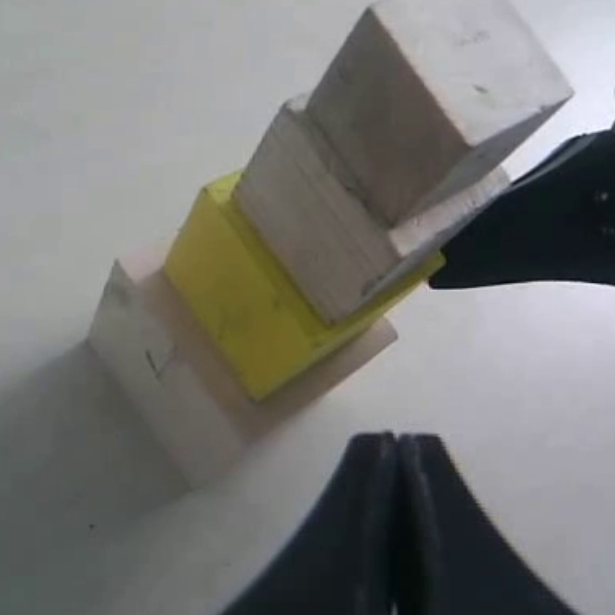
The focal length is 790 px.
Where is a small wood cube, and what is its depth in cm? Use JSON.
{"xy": [442, 81], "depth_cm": 17.0}
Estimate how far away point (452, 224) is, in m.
0.209
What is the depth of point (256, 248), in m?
0.235
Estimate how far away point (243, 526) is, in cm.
33.7
